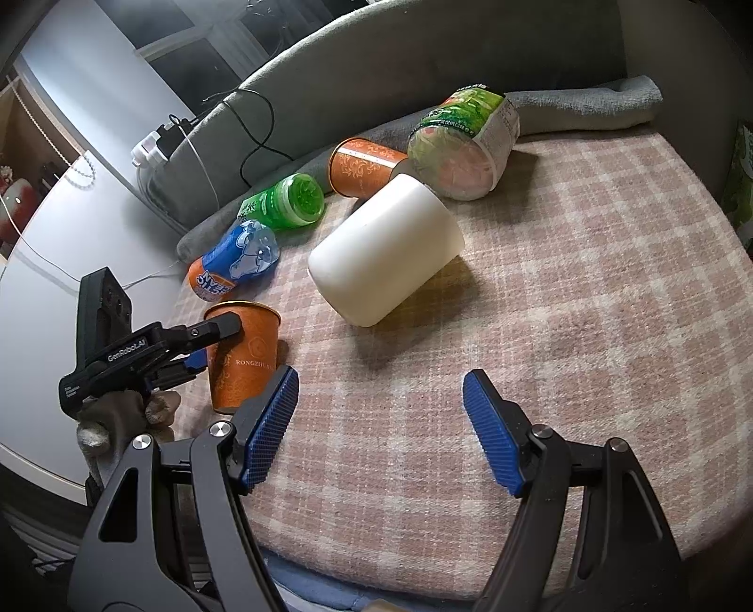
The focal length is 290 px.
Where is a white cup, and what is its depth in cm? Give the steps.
Location: (404, 234)
Endpoints: (326, 300), (441, 203)
Size in the image = √((441 − 326)² + (300 − 203)²) = 150 px
True size ≈ 9.4 cm
Distance = focal length × true size ÷ size in the image = 290 × 9.4 ÷ 150 = 18.2 cm
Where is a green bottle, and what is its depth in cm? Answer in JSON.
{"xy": [294, 203], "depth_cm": 31.0}
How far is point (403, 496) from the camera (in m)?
0.142
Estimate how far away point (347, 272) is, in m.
0.175
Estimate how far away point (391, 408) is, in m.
0.178
